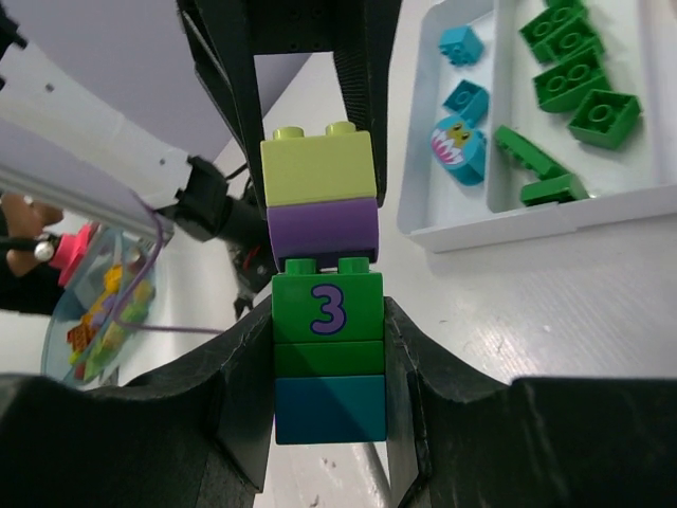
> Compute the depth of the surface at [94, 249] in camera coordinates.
1185mm
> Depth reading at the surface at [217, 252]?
702mm
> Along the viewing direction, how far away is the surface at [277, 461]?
424mm
